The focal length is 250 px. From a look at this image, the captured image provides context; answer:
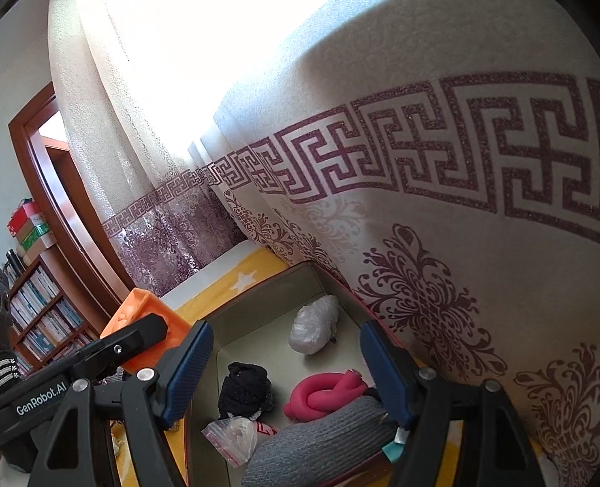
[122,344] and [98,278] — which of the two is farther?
[98,278]

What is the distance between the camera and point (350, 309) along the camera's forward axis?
0.809 feet

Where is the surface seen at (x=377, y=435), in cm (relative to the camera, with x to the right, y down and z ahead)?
(4.4, 10.2, 10.0)

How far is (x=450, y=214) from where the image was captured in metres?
0.093

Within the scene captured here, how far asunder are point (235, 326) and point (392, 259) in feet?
0.759

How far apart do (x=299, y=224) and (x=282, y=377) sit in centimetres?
15.9

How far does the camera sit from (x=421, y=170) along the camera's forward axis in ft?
0.312

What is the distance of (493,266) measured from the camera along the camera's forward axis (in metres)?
0.082

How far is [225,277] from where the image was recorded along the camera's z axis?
1.695 feet

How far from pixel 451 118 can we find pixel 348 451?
0.159 metres

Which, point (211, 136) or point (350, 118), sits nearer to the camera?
point (350, 118)

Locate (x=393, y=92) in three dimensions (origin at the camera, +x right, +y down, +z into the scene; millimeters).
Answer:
(38, -61, 81)

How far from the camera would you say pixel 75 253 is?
3.559 feet

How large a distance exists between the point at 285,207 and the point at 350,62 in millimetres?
146

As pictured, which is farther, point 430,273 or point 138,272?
point 138,272

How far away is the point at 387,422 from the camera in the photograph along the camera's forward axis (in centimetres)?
10.4

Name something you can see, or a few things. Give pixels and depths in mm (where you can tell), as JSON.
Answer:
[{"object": "crumpled plastic bag", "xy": [314, 324], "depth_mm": 239}, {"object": "clear zip bag", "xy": [233, 434]}, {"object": "grey knitted roll", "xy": [314, 447], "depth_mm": 100}, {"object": "knotted pink tube", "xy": [325, 392], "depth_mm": 162}]

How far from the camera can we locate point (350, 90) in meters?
0.100
